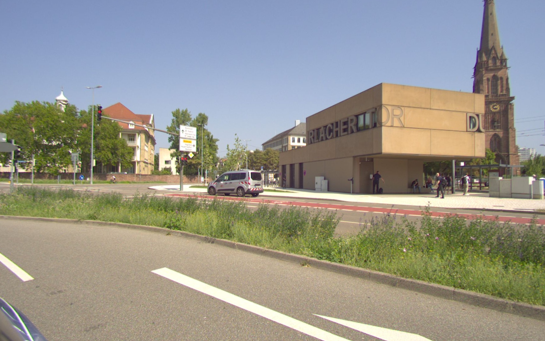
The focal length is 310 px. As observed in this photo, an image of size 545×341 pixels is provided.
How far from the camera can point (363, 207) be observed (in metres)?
15.4

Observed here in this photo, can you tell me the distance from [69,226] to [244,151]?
24.6 meters

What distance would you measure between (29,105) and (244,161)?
69002mm

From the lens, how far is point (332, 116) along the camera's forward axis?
90.4 ft

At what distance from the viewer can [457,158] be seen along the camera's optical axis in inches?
916

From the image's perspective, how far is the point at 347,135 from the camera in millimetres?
25307

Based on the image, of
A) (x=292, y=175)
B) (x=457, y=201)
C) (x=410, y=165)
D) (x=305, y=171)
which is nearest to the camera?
(x=457, y=201)

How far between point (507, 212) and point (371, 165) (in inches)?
447

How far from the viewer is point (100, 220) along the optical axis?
29.3ft

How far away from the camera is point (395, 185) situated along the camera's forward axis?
997 inches

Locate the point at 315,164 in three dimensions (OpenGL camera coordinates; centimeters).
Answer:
(426, 58, -3100)

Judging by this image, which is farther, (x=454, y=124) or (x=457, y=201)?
(x=454, y=124)

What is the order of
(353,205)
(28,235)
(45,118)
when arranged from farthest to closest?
(45,118) → (353,205) → (28,235)

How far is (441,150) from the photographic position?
2235cm

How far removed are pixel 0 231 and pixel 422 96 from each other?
23500 mm

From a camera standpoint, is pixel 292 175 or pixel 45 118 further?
pixel 45 118

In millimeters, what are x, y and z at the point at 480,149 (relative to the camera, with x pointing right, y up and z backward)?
(15533, 1514, -23413)

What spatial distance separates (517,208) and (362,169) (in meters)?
10.5

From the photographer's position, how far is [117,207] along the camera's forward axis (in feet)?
32.5

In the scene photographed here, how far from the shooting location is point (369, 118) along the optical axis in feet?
75.2

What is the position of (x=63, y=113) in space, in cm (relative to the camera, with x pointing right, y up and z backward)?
(-5056, 1331, -7386)

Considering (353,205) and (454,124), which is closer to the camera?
(353,205)

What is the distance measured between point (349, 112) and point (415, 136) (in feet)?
17.7
